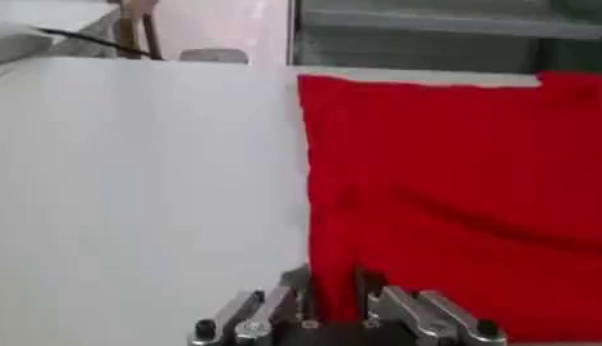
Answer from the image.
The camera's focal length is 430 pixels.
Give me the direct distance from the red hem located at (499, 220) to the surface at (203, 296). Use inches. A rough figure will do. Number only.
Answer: 7
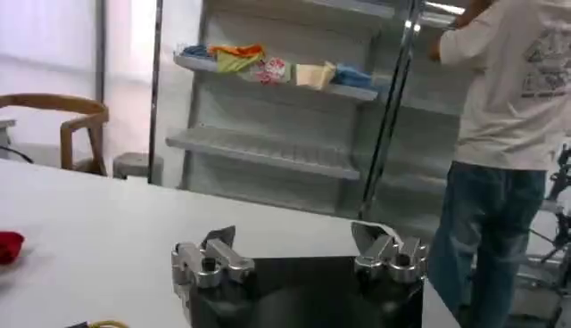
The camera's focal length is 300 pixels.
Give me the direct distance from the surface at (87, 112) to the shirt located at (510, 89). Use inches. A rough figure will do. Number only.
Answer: 82
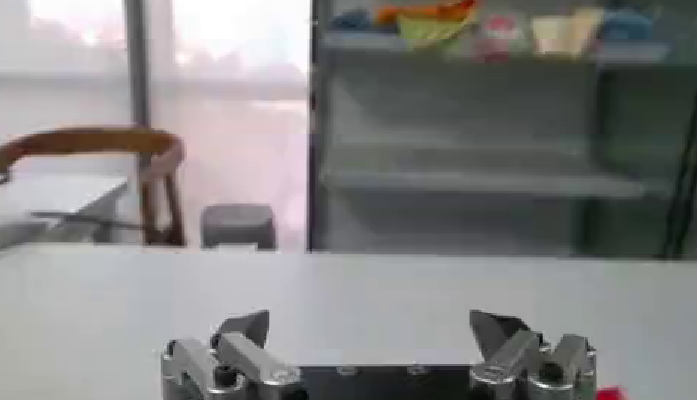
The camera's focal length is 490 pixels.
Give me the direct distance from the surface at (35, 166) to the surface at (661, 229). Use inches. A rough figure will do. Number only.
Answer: 83
